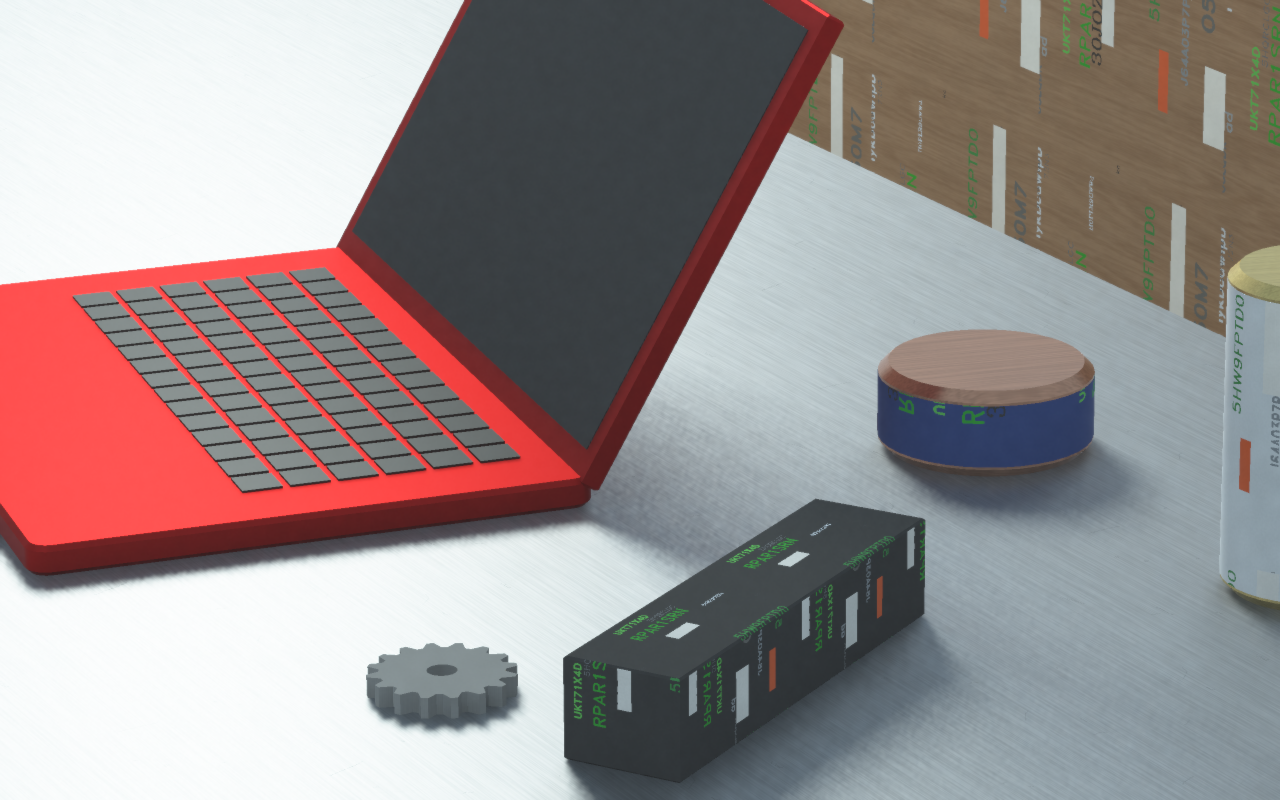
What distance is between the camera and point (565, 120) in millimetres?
2204

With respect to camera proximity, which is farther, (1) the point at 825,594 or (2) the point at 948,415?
(2) the point at 948,415

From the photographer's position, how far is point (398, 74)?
2.669 m

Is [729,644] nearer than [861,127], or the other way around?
[729,644]

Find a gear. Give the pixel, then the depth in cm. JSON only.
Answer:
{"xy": [442, 680], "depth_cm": 188.1}

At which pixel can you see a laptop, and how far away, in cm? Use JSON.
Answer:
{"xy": [422, 306], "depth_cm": 225.4}

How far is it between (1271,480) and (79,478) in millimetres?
458

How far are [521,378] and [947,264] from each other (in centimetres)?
28.8

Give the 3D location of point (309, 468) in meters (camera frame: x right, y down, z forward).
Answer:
(-0.127, 0.026, 2.077)

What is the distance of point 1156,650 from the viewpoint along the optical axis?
1924 mm

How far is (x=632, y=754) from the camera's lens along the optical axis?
71.56 inches

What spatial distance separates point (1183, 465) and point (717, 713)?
1.144 ft

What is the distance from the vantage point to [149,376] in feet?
7.165

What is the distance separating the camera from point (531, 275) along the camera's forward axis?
217.4cm

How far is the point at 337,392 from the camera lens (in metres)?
2.163

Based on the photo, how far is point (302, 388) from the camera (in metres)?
2.171

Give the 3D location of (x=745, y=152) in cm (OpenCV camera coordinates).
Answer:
(4.0, -9.4, 205.6)

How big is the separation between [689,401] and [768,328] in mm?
101

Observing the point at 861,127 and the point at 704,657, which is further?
the point at 861,127
